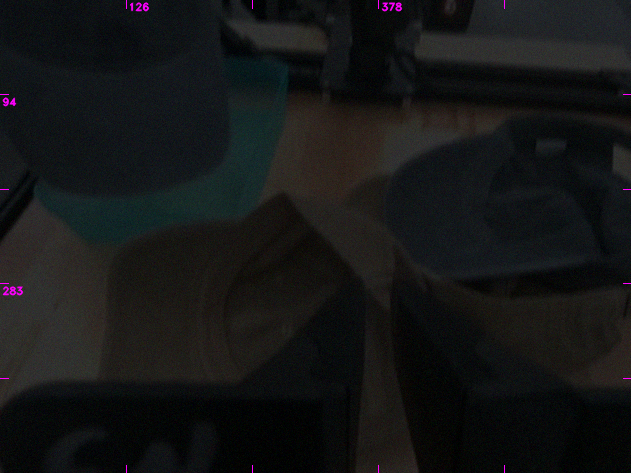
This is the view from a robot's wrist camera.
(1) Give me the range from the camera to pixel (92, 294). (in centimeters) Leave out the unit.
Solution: 40
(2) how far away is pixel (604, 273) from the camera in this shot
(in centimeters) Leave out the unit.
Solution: 31
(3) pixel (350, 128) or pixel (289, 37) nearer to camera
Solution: pixel (350, 128)
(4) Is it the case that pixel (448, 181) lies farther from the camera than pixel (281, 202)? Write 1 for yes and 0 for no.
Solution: 1
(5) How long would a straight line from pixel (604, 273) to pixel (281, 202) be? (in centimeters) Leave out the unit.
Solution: 25
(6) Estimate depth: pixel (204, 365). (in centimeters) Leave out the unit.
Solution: 35
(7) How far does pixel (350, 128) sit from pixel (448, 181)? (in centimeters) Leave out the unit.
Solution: 17
